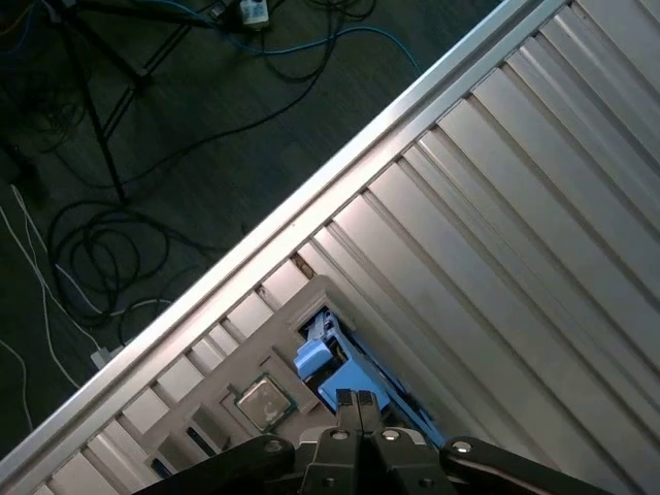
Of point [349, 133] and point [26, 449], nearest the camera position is point [26, 449].
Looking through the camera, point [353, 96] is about one hundred sixteen centimetres away.
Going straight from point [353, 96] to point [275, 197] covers thirty-six centimetres.
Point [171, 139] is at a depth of one hundred sixteen centimetres.
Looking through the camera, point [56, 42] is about one hundred fifteen centimetres away.
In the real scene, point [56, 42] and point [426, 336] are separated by one hundred thirty-six centimetres, point to point.
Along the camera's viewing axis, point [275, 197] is one hundred sixteen centimetres out.
